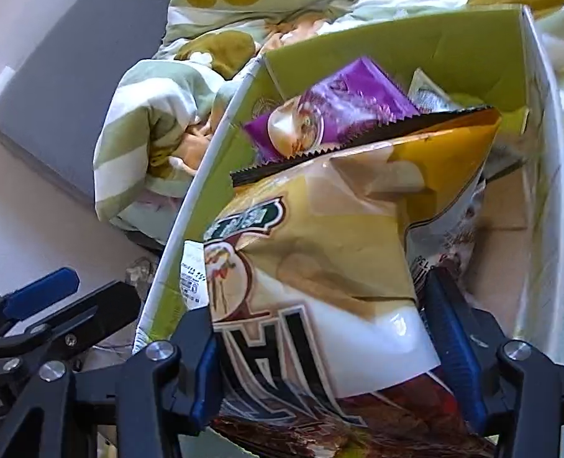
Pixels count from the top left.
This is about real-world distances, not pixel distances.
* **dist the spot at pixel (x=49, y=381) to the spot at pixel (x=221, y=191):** 10 inches
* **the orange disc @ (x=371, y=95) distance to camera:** not in frame
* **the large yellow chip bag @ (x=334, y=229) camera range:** 4 inches
